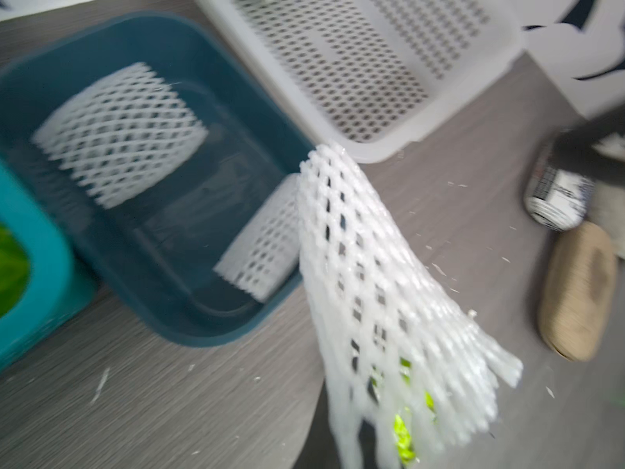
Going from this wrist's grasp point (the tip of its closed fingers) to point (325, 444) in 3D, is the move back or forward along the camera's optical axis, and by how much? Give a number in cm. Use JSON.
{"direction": "back", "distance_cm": 3.5}

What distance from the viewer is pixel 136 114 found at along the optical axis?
0.219 meters

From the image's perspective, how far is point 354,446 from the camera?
2.35 inches

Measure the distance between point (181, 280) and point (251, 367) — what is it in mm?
92

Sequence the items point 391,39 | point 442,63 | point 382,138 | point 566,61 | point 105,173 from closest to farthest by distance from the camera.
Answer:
point 382,138 < point 105,173 < point 442,63 < point 391,39 < point 566,61

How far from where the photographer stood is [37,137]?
0.206m

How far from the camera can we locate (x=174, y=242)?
24.7 centimetres

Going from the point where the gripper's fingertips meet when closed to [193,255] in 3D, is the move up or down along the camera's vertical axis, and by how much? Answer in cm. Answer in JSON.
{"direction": "up", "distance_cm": 3.1}

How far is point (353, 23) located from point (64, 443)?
483 mm

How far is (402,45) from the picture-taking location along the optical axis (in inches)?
12.88

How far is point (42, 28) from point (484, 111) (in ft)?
1.695

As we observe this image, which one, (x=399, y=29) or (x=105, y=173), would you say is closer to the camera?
(x=105, y=173)

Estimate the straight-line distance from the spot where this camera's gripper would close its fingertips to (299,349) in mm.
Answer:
155

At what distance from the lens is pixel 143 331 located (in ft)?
0.760

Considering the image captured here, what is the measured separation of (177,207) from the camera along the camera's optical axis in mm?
254

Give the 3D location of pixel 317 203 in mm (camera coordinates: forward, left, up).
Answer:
(85, -2, 10)

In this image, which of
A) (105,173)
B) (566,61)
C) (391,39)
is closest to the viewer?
(105,173)

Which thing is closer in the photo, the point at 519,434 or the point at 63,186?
the point at 63,186

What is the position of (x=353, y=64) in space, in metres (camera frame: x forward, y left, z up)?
(0.321, -0.053, 0.201)

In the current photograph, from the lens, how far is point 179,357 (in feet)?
0.755

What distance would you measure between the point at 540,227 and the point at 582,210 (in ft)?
0.150

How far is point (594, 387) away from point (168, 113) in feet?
1.675

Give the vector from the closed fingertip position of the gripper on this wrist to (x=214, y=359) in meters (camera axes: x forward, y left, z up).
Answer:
(0.136, 0.091, -0.050)

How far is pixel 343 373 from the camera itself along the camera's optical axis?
0.068m

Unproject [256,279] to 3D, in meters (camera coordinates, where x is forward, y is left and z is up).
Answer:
(0.189, 0.037, -0.029)

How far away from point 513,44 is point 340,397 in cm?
33.3

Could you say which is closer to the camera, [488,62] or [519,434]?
[488,62]
